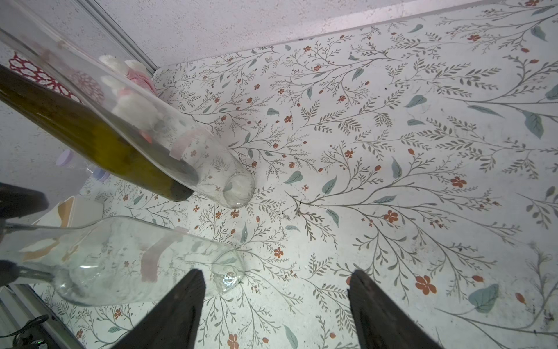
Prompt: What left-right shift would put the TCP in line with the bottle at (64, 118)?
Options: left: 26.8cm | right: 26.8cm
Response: left: 26.8cm

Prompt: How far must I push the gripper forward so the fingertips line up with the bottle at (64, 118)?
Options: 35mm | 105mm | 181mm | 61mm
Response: 181mm

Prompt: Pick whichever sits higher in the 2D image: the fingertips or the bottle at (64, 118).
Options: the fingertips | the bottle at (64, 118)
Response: the bottle at (64, 118)

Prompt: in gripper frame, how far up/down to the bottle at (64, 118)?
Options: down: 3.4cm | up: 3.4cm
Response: up: 3.4cm

